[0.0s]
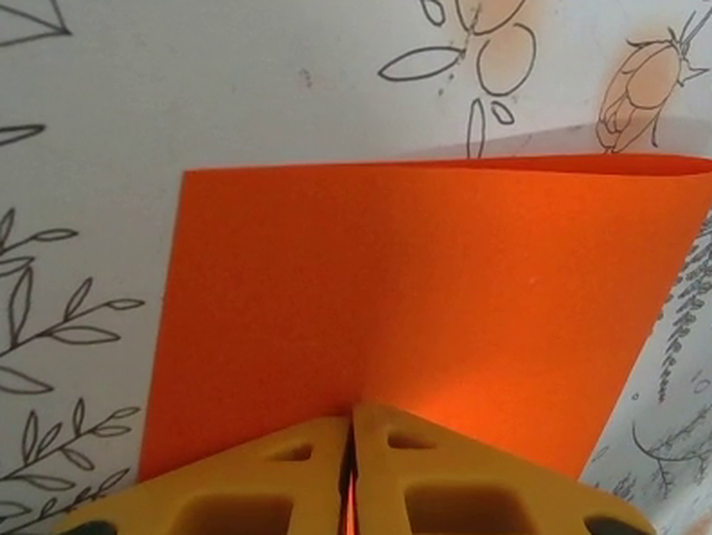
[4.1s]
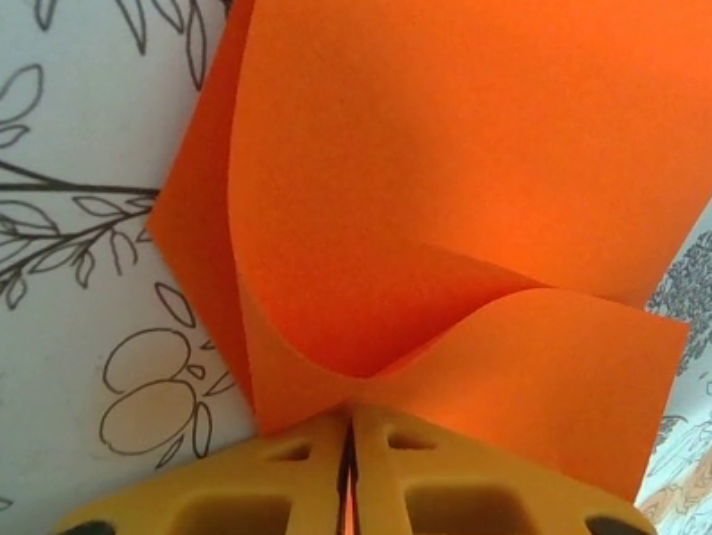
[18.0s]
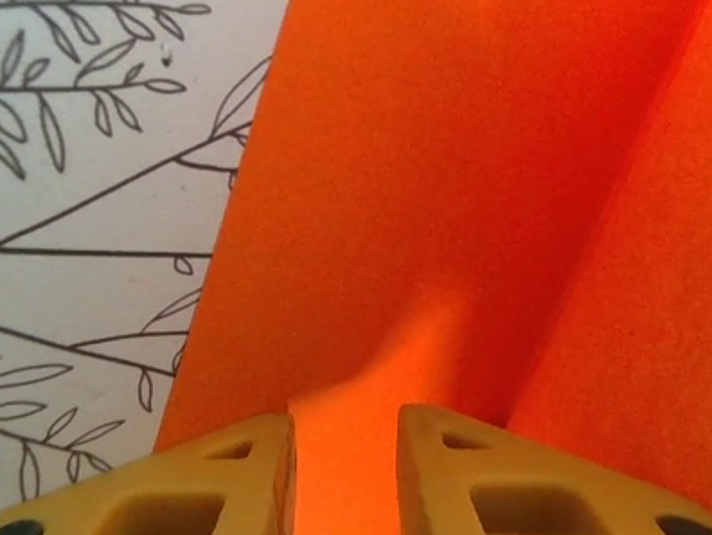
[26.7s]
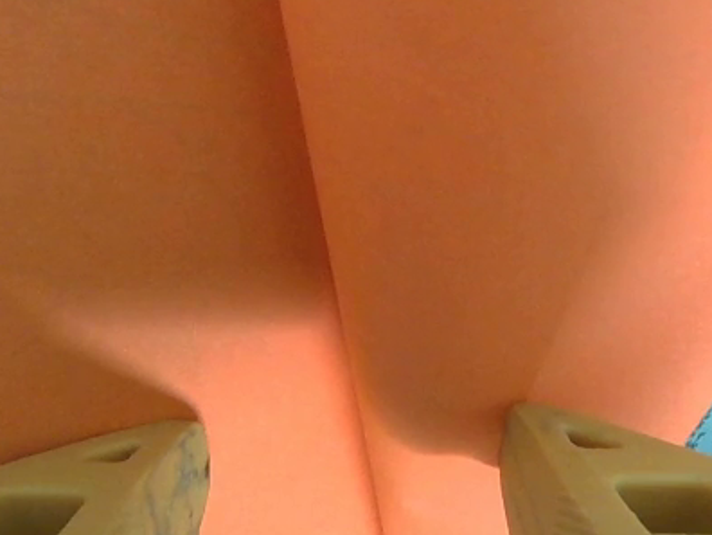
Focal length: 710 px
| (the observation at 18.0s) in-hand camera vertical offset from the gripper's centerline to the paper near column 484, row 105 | up: 0.043 m |
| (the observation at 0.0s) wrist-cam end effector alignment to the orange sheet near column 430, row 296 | right: 0.010 m, up: 0.020 m |
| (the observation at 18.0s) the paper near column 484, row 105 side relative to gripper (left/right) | right |
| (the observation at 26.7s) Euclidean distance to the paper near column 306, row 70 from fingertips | 0.051 m |
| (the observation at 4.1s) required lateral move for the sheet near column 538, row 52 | right |
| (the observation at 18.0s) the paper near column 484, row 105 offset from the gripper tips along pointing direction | 0.012 m |
